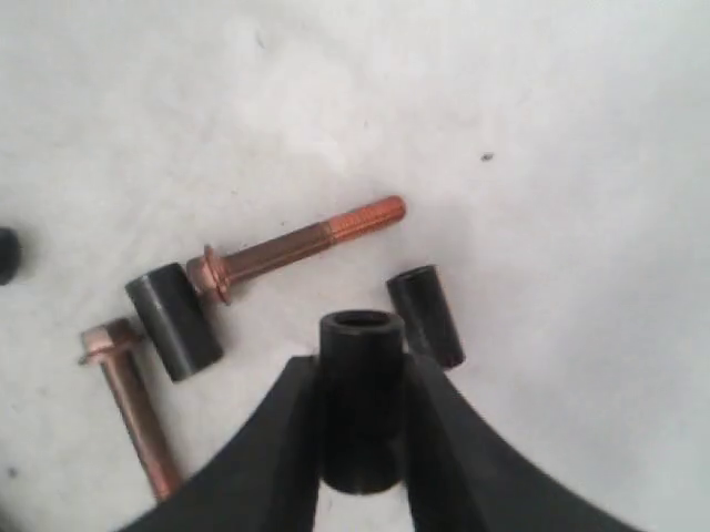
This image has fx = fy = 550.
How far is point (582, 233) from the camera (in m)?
0.20
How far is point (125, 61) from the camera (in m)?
0.17
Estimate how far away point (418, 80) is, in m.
0.19
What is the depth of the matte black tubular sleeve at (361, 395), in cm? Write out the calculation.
Real span ≈ 3.6 cm
Edge pixels: (361, 310), (361, 493)
Apparent span = 493 − 310 = 183 px
Depth = focal length × real span ÷ apparent span = 550 × 3.6 ÷ 183 = 10.8 cm
